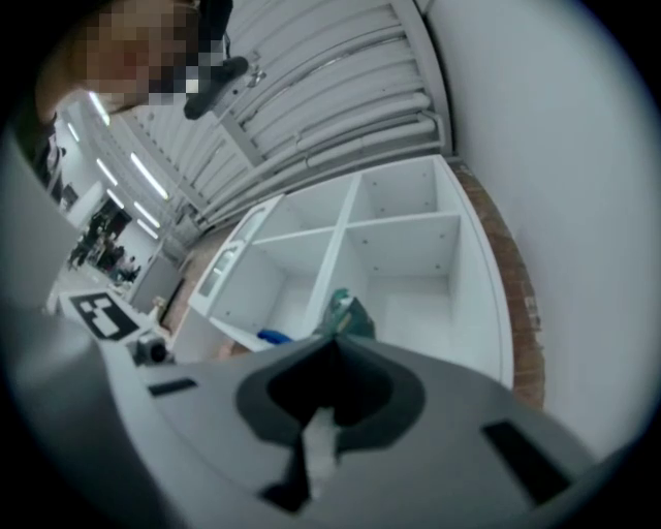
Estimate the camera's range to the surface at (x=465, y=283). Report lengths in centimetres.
25.2 centimetres

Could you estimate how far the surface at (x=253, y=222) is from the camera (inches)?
27.8 inches

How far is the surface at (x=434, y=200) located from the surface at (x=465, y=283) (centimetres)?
39.9 centimetres

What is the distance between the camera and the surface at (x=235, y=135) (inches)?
47.0 inches

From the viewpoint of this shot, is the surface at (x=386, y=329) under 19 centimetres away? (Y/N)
N

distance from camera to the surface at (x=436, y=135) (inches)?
28.6 inches

